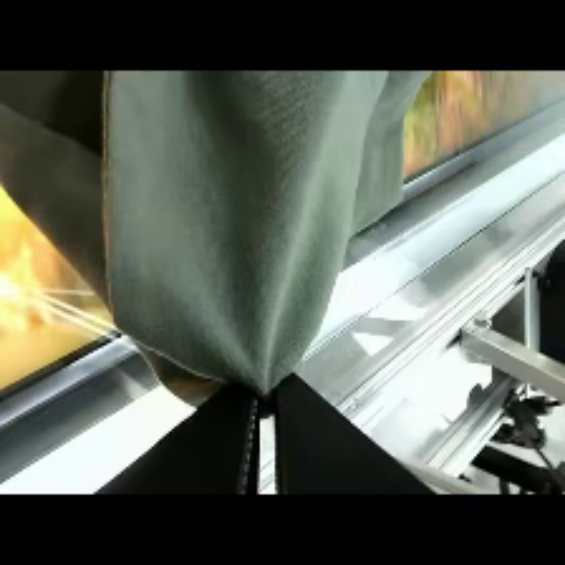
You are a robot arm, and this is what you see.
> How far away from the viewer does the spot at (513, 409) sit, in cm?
60.3 cm
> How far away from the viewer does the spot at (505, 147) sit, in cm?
54.8 cm
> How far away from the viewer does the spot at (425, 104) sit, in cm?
43.6 cm
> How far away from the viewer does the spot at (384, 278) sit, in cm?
42.5 cm
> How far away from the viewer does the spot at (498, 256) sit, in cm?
54.0 cm
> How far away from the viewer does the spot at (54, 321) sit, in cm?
26.2 cm
